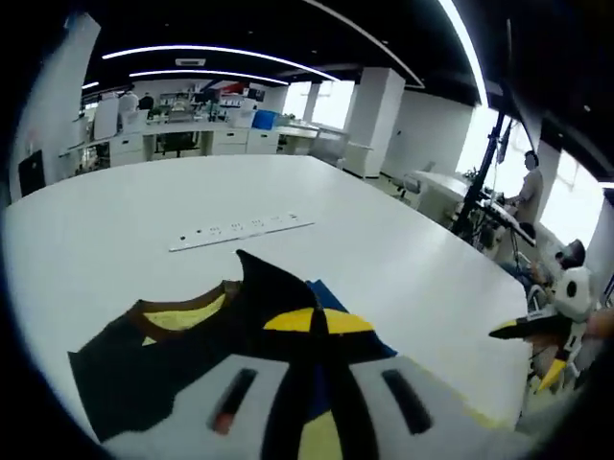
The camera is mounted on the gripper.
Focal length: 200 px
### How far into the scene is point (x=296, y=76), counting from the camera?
I'd say 5605mm.

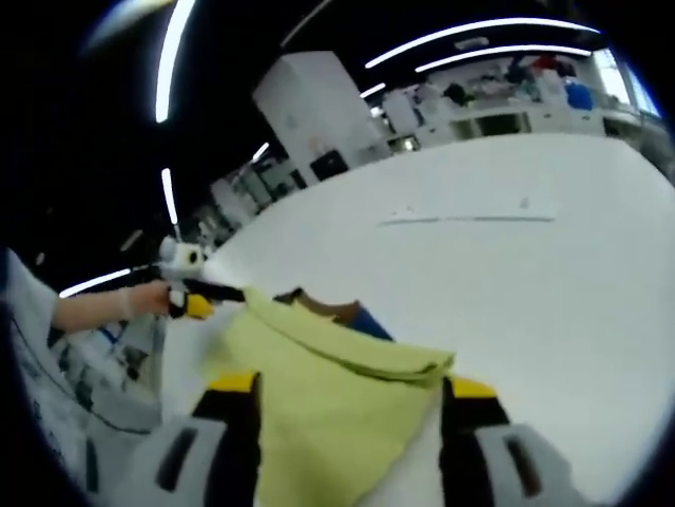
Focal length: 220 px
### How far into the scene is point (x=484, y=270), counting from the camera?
I'd say 195mm.

